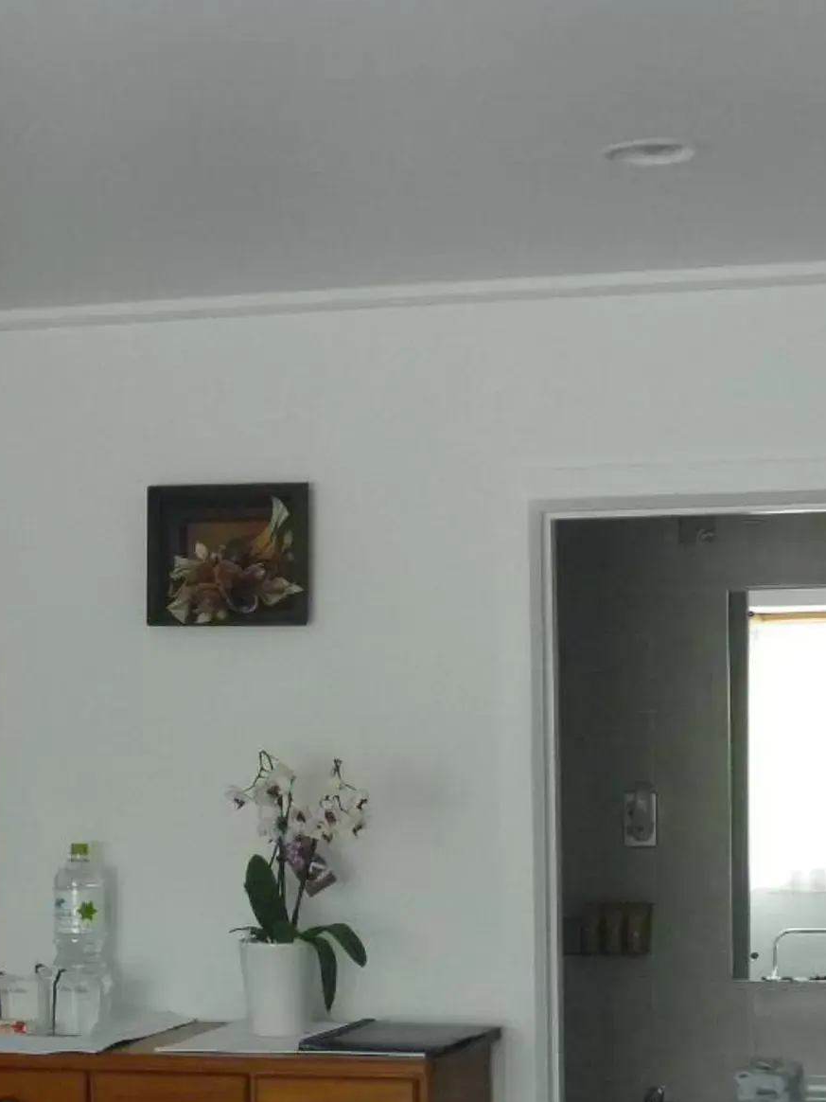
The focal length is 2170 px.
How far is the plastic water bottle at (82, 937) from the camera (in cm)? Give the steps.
Edges: (83, 840), (82, 1036)
Real size: about 33.1 cm
Apparent size = sqrt((83 - 82)^2 + (1036 - 840)^2) = 196 px
Depth = focal length * real size / apparent size = 2170 * 33.1 / 196 = 366.5 cm
